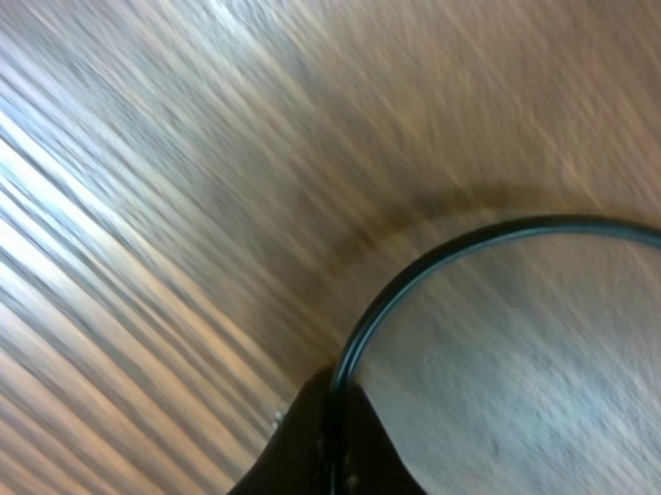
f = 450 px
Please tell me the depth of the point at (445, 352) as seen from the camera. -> 9.7 centimeters
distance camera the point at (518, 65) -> 7.8 centimeters
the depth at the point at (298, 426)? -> 7.1 centimeters
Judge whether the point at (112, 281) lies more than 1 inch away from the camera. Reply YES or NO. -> YES
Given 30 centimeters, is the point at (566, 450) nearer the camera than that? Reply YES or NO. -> YES
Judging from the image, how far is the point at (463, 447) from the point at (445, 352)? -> 2.7 centimeters
